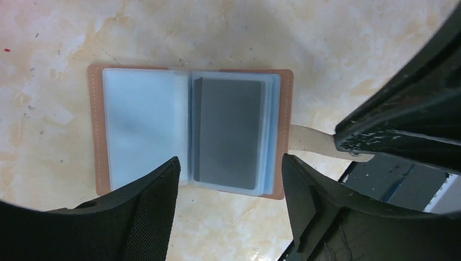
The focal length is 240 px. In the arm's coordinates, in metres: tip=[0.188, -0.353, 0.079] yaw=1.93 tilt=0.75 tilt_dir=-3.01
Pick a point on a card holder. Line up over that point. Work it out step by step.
Card holder: at (207, 117)
Spot straight below the gripper: (224, 148)
Gap right in the picture ≈ -0.013 m
Gap up in the picture ≈ 0.024 m
Picture right, in the arm's axes = (cos(yaw), sin(yaw)) = (cos(1.93), sin(1.93)) = (-0.352, 0.936)
Picture up, in the arm's axes = (-sin(yaw), cos(yaw)) = (-0.936, -0.352)
Move = gap right * picture right + gap up * picture up = -0.013 * (-0.352, 0.936) + 0.024 * (-0.936, -0.352) = (-0.018, -0.021) m
Target = tip + move = (0.188, -0.353) + (-0.018, -0.021) = (0.170, -0.374) m
Length of the move = sqrt((-0.018)^2 + (-0.021)^2) = 0.028 m
Lined up to begin with (within 0.02 m)? 0.028 >= 0.02, so no
